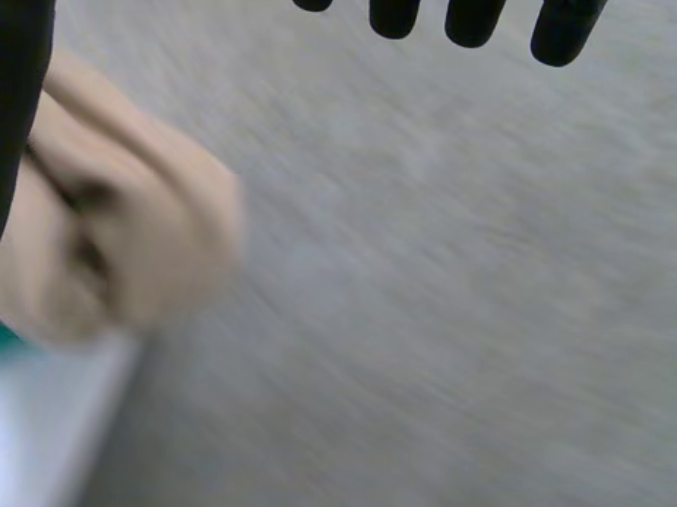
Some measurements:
[INFO] the spot at x=660, y=85 camera distance: 62 centimeters.
[INFO] camera depth of the spot at x=161, y=367: 72 centimeters.
[INFO] nearer the camera, the spot at x=458, y=89 or the spot at x=391, y=298: The spot at x=458, y=89.
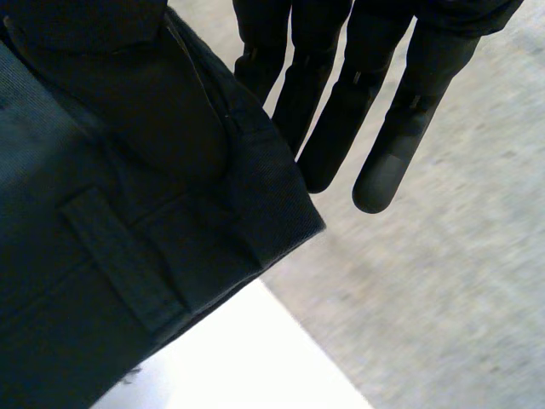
[INFO] the spot at x=459, y=160 camera distance: 52 centimeters.
[INFO] camera depth of the spot at x=448, y=381: 55 centimeters.
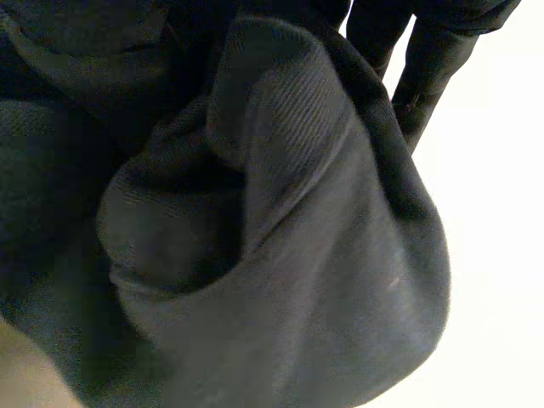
[INFO] the spot at x=526, y=172 camera distance: 53 centimeters.
[INFO] camera depth of the spot at x=468, y=230: 53 centimeters.
